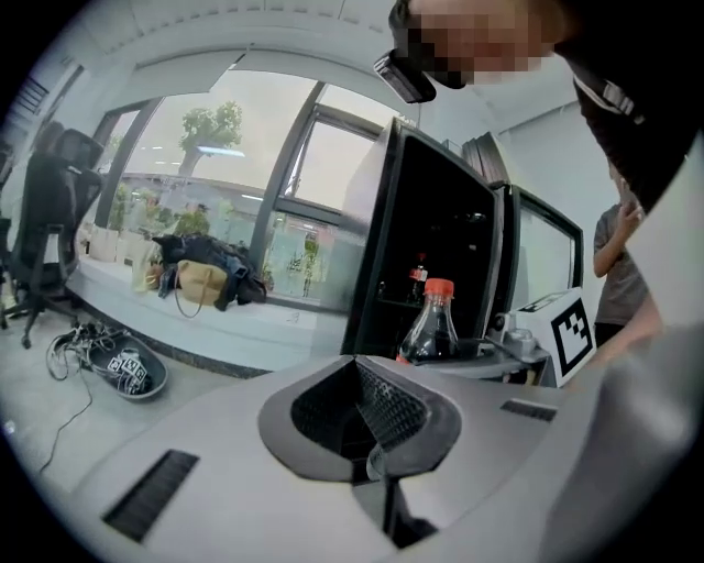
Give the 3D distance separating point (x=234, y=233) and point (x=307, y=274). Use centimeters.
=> 57 cm
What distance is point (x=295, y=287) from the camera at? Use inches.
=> 43 in
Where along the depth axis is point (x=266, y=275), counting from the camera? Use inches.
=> 41 in
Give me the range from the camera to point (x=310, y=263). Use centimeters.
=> 111 cm
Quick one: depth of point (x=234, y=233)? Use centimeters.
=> 94 cm
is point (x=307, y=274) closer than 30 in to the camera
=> no
